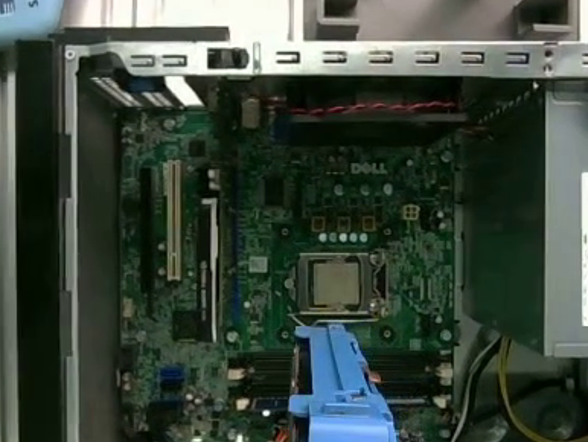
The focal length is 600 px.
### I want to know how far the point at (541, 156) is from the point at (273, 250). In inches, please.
I'd say 8.0 inches.

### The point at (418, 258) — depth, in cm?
It's about 44.1 centimeters away.

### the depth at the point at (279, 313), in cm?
Roughly 43.9 centimeters from the viewpoint.

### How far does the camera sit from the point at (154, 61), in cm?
About 28.5 centimeters.

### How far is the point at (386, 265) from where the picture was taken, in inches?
17.2 inches or so.

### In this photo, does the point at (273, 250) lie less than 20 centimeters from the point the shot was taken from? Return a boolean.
False

